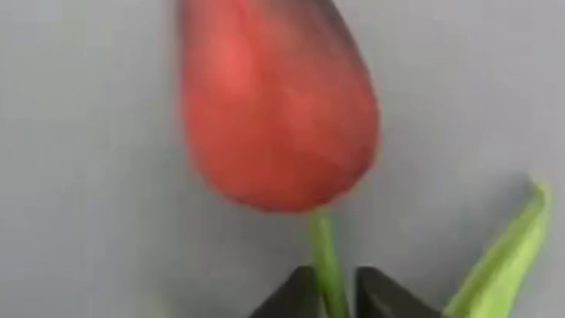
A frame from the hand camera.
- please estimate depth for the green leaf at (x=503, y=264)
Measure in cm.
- about 10.6 cm
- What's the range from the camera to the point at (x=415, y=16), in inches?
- about 4.3 in
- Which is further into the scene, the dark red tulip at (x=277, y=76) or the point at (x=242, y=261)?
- the point at (x=242, y=261)
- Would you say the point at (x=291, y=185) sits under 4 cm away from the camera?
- no
